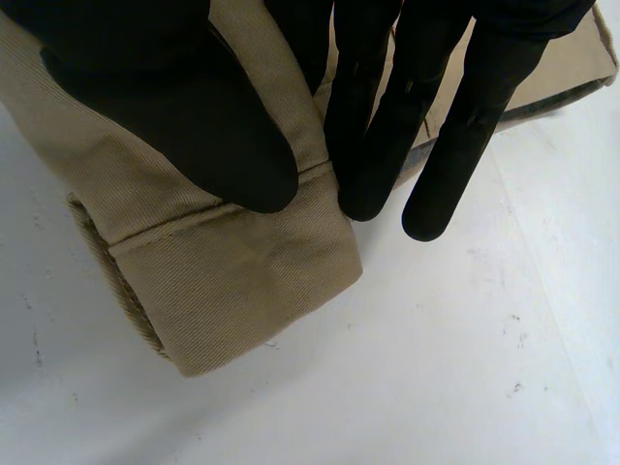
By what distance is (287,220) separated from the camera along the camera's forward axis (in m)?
0.109

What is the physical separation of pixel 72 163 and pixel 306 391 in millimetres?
103

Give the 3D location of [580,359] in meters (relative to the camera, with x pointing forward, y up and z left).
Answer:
(0.220, -0.076, -0.160)

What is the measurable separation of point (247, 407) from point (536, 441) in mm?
154

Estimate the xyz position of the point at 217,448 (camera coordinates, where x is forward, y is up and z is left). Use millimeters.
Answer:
(118, -68, 28)

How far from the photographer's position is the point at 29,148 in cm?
11.1

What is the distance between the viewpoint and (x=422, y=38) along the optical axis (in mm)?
112

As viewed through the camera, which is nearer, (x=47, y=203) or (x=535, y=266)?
(x=47, y=203)

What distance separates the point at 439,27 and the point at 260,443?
0.458ft

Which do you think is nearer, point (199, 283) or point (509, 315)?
point (199, 283)

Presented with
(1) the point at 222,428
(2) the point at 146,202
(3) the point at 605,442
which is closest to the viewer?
(2) the point at 146,202

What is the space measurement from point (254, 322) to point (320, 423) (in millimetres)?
56

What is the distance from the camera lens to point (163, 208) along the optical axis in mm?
94

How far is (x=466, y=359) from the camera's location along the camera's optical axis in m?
0.175

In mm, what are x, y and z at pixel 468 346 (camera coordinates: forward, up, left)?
(177, -55, -76)

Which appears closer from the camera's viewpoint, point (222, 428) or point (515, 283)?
point (222, 428)

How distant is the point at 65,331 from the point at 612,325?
30.2 centimetres

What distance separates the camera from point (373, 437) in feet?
0.473

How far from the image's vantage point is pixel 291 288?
11.1cm

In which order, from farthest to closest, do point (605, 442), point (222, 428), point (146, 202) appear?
point (605, 442) → point (222, 428) → point (146, 202)

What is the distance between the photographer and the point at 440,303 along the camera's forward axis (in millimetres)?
175

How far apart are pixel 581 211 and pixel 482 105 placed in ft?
0.644

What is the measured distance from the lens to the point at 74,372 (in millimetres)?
105
